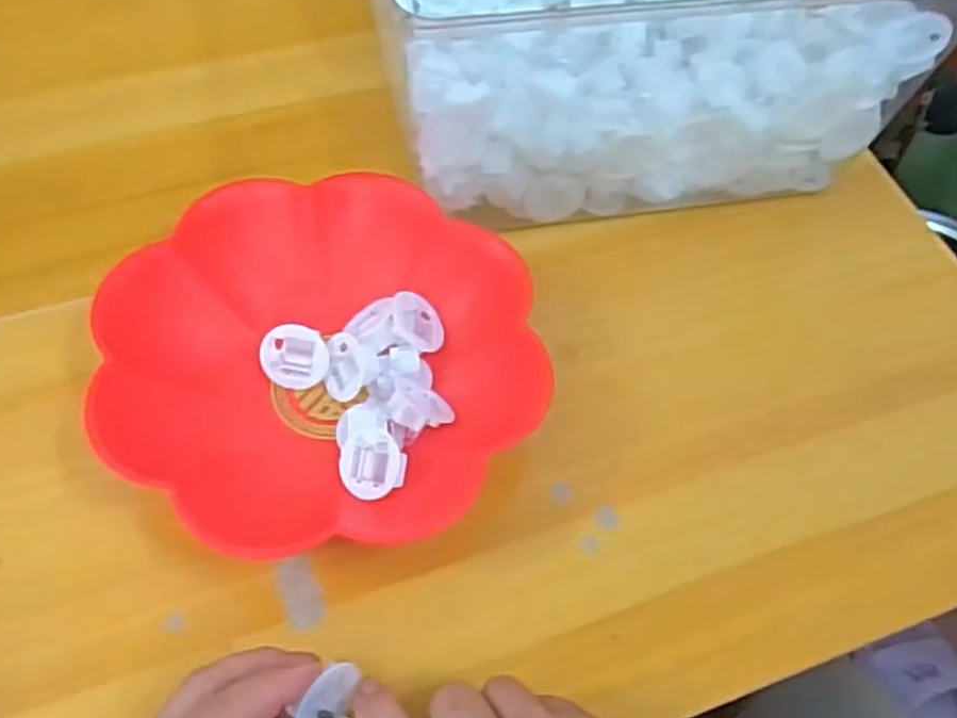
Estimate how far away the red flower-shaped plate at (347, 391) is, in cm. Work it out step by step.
Endpoints: (86, 385), (553, 385)
Real size ≈ 22.1 cm
Apparent size = 553 - 86 = 467 px
Focal length ≈ 810 px
Distance from the camera = focal length × real size / apparent size = 810 × 22.1 / 467 = 38.3 cm
